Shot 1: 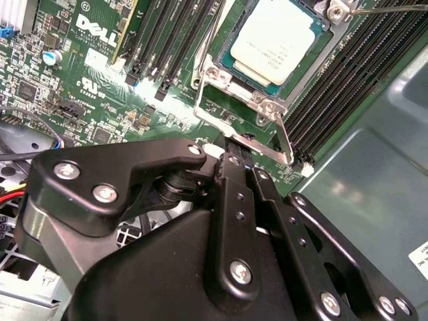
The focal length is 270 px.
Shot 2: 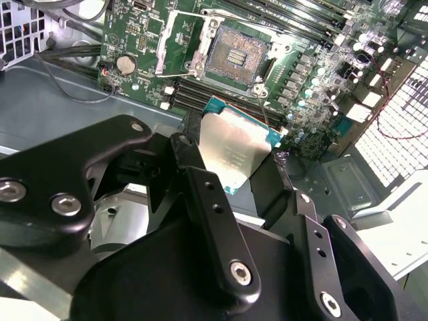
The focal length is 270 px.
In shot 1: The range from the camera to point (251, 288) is sixty-one millimetres.
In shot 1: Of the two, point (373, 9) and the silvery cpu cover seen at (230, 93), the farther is the silvery cpu cover seen at (230, 93).
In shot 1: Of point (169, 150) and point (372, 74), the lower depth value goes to point (169, 150).
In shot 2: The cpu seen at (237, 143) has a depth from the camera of one hundred forty-one millimetres.
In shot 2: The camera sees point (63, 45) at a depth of three hundred five millimetres.
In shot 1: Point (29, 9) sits one hundred fifty-six millimetres from the camera.
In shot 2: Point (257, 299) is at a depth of sixty-seven millimetres.
